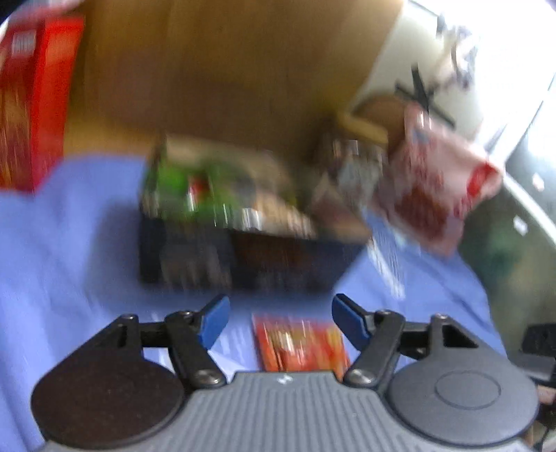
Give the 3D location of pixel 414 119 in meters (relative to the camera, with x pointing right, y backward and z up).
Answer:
(0.236, -0.392, 0.216)

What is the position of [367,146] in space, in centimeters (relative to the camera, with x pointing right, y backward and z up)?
(11.8, -34.1, 13.2)

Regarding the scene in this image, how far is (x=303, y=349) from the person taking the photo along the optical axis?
19.9cm

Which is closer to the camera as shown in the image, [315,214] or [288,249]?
[288,249]

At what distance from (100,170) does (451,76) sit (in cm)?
57.3

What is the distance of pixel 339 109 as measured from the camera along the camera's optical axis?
1.221 ft

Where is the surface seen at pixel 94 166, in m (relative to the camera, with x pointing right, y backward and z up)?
(-0.242, -0.255, 0.092)

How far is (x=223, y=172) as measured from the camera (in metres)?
0.287

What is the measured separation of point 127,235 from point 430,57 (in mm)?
547

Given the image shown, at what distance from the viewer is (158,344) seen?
84mm

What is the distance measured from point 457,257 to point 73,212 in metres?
0.678

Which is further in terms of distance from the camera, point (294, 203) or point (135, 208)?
point (294, 203)

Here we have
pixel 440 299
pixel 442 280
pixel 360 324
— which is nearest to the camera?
pixel 360 324

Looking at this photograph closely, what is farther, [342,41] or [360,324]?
[342,41]

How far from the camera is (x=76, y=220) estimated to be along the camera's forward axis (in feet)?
0.631

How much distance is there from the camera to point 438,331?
0.242 feet

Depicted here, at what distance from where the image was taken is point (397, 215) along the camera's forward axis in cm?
45.7

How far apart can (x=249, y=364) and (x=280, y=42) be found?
368mm

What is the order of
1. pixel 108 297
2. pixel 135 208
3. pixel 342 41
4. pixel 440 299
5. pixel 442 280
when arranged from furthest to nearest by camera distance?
pixel 442 280 > pixel 440 299 > pixel 342 41 > pixel 135 208 > pixel 108 297

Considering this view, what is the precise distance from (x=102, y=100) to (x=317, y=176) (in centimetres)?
31.7

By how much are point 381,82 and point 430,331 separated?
428mm

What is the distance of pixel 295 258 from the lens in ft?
0.697

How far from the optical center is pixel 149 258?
171mm
